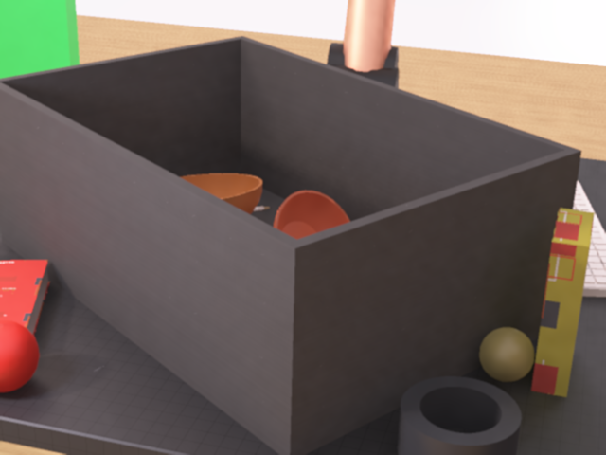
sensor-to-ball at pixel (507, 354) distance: 106.0 centimetres.
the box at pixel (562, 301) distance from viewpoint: 102.7 centimetres.
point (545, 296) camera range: 103.0 centimetres.
